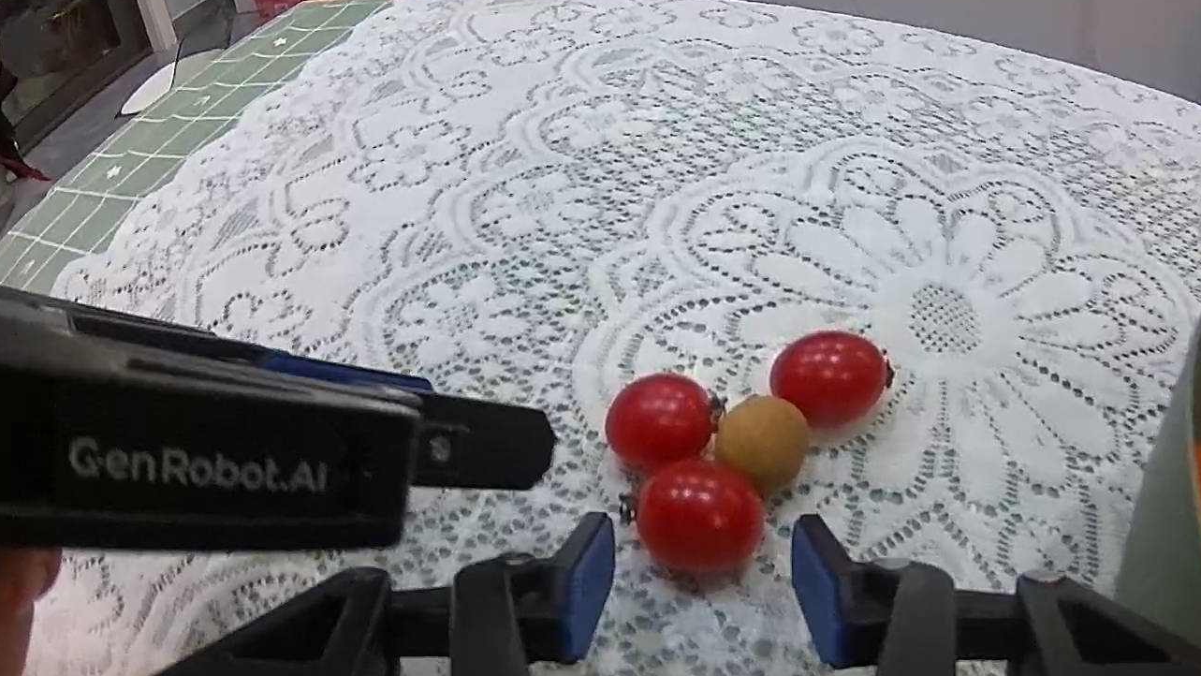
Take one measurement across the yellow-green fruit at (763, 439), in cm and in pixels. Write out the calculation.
True span ≈ 2.5 cm
Opposite edges: (727, 411), (799, 467)
Span in pixels = √((799 - 727)² + (467 - 411)²) = 91 px
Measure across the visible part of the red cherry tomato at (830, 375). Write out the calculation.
True span ≈ 3.1 cm
Opposite edges: (791, 342), (871, 409)
Span in pixels = √((871 - 791)² + (409 - 342)²) = 104 px
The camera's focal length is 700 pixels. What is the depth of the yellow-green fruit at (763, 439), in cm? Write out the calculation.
Depth = focal length × true span / span in pixels = 700 × 2.5 / 91 = 19.2 cm
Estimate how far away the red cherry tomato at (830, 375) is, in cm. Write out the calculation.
Depth = focal length × true span / span in pixels = 700 × 3.1 / 104 = 20.9 cm
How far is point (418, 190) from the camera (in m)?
0.307
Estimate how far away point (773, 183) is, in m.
0.305
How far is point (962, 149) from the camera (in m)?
0.329
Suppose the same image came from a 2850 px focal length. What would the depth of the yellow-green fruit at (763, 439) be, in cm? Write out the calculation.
Depth = focal length × true span / span in pixels = 2850 × 2.5 / 91 = 78.3 cm
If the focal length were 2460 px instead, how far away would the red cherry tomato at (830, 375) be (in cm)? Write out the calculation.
Depth = focal length × true span / span in pixels = 2460 × 3.1 / 104 = 73.3 cm
